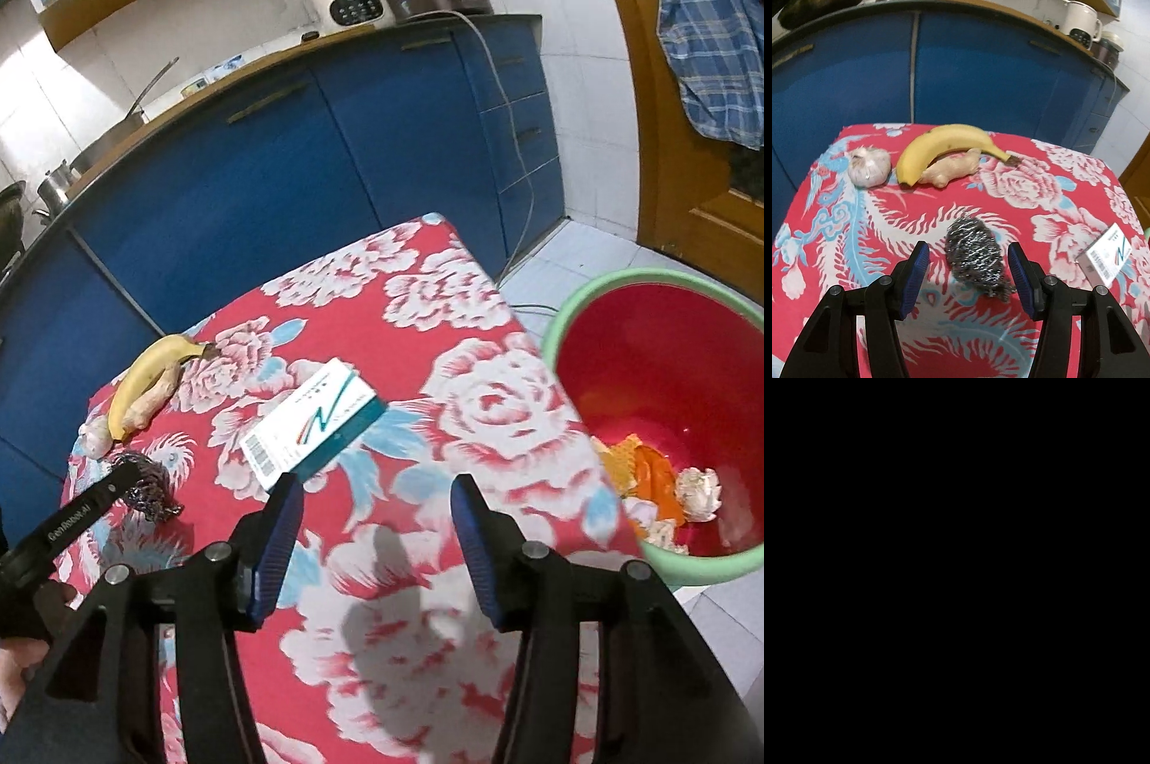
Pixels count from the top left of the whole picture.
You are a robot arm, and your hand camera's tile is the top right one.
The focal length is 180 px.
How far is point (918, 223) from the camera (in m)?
0.17
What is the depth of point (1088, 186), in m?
0.25
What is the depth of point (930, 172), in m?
0.19
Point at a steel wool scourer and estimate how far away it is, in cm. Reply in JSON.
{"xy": [974, 256], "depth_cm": 12.1}
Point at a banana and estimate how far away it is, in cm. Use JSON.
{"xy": [942, 145], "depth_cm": 22.0}
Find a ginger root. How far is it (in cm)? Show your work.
Location: (954, 169)
Edges: (945, 157), (954, 179)
Size in pixels = sqrt((954 - 945)^2 + (179 - 157)^2) = 24 px
Actual size: about 2.8 cm
Distance from the camera = focal length * actual size / size in pixels = 180 * 2.8 / 24 = 21.0 cm
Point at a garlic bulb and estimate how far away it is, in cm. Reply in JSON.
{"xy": [869, 170], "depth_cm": 16.8}
